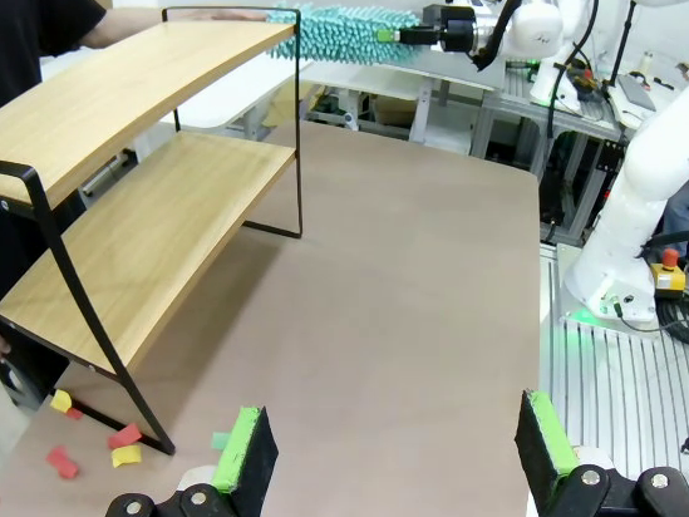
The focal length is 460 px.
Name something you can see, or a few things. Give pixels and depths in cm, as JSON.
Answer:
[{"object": "shelf", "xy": [119, 106], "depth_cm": 31.7}]

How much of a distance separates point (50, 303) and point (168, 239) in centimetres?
14.8

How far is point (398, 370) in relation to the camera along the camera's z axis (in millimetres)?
558

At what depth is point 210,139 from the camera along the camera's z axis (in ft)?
2.121

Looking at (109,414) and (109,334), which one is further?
(109,414)

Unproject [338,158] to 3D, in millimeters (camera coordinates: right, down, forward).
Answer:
(-14, -207, 929)

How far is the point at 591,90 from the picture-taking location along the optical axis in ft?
6.281

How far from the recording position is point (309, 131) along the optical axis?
1018 mm

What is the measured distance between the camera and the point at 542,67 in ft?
5.637

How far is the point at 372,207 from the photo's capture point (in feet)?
2.657

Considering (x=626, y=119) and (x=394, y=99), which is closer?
(x=626, y=119)

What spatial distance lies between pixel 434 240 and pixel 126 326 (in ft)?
1.699

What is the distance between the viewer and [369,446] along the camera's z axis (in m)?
0.481

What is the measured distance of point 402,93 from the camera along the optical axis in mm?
1848

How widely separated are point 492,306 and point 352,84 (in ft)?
4.861

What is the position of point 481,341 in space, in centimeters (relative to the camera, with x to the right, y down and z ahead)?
(18.7, 11.4, 59.8)

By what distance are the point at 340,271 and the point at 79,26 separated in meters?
0.592

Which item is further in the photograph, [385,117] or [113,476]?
[385,117]
